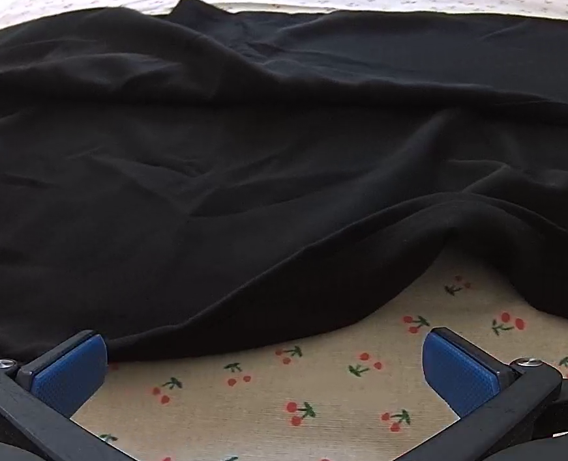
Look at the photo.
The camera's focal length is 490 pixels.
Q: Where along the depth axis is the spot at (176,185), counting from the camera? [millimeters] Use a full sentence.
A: Seen from the camera, the spot at (176,185) lies at a depth of 283 millimeters.
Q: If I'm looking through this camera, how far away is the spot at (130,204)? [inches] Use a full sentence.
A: In camera coordinates, the spot at (130,204) has a depth of 10.8 inches.
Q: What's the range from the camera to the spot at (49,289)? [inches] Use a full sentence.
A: From the viewpoint of this photo, the spot at (49,289) is 9.2 inches away.
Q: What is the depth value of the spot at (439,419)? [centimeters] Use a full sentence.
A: From the viewpoint of this photo, the spot at (439,419) is 18.1 centimeters away.
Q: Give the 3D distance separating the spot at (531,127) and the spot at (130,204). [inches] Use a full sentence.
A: The estimated distance from the spot at (130,204) to the spot at (531,127) is 10.8 inches.
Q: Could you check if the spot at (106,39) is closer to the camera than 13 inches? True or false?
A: false
